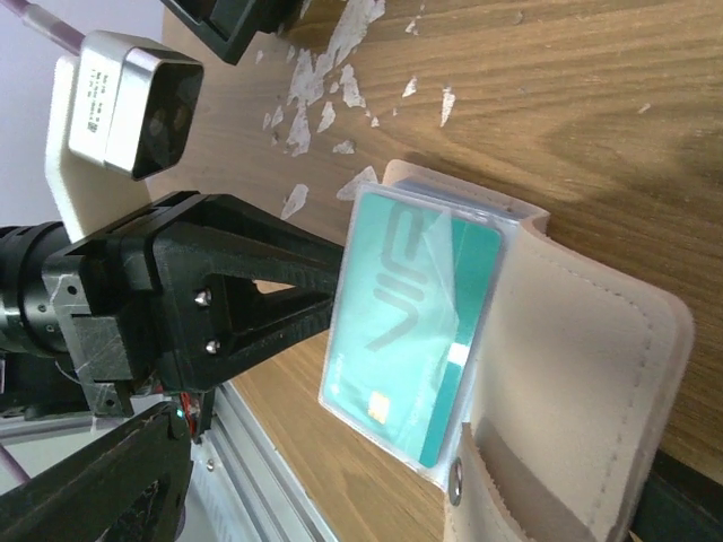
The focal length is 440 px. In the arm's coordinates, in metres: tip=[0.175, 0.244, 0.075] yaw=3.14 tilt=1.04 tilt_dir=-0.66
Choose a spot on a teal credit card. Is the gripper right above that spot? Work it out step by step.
Teal credit card: at (420, 264)
Where the gripper would land: (539, 390)
Gap right in the picture ≈ -0.026 m
Gap up in the picture ≈ 0.040 m
Picture right, in the arm's axes = (cos(yaw), sin(yaw)) = (cos(3.14), sin(3.14)) = (-1.000, 0.002)
Picture up, in the arm's axes = (-sin(yaw), cos(yaw)) = (-0.002, -1.000)
Move = gap right * picture right + gap up * picture up = -0.026 * (-1.000, 0.002) + 0.040 * (-0.002, -1.000) = (0.026, -0.040) m
New position = tip + move = (0.175, 0.244) + (0.026, -0.040) = (0.201, 0.204) m
Length of the move = sqrt(0.026^2 + (-0.040)^2) = 0.048 m
Lined up (within 0.02 m)? 0.048 >= 0.02, so no
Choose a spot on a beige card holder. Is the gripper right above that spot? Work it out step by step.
Beige card holder: at (585, 344)
Where the gripper would land: (539, 390)
Gap right in the picture ≈ 0.040 m
Gap up in the picture ≈ 0.018 m
Picture right, in the arm's axes = (cos(yaw), sin(yaw)) = (cos(3.14), sin(3.14)) = (-1.000, 0.002)
Picture up, in the arm's axes = (-sin(yaw), cos(yaw)) = (-0.002, -1.000)
Move = gap right * picture right + gap up * picture up = 0.040 * (-1.000, 0.002) + 0.018 * (-0.002, -1.000) = (-0.040, -0.018) m
New position = tip + move = (0.175, 0.244) + (-0.040, -0.018) = (0.135, 0.226) m
Length of the move = sqrt((-0.040)^2 + (-0.018)^2) = 0.044 m
Lined up (within 0.02 m)? 0.044 >= 0.02, so no
